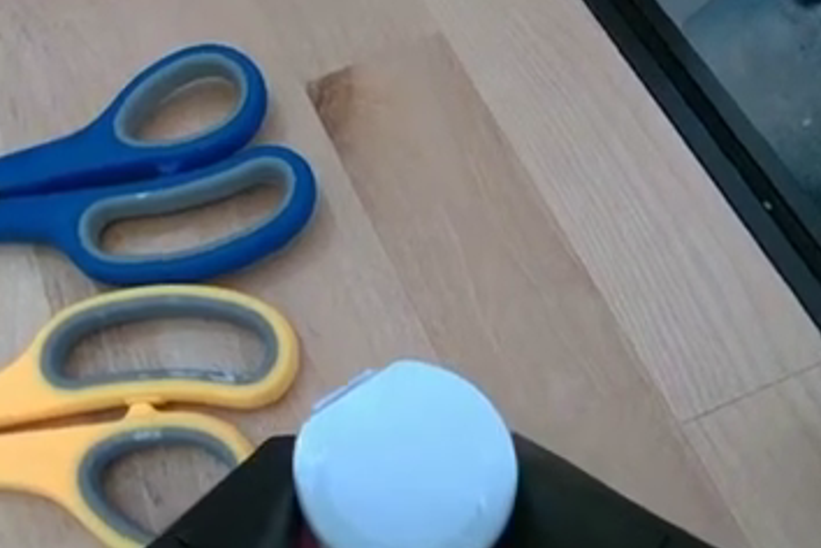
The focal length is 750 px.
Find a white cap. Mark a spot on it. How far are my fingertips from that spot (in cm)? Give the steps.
Where the fingertips would meet: pixel (386, 460), depth ≈ 11.0 cm
White cap: pixel (407, 456), depth ≈ 8.7 cm
Ahead = object depth - fingertip depth = 8.7 - 11.0 = -2.3 cm
Right of the fingertips ≈ 0.0 cm
Down from the fingertips ≈ -0.4 cm
Distance = sqrt(ahead^2 + right^2 + down^2) = sqrt((-2.3)^2 + 0.0^2 + (-0.4)^2) = 2.3 cm
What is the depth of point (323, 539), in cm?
8.6
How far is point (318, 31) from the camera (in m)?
0.236
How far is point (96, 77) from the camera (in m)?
0.239
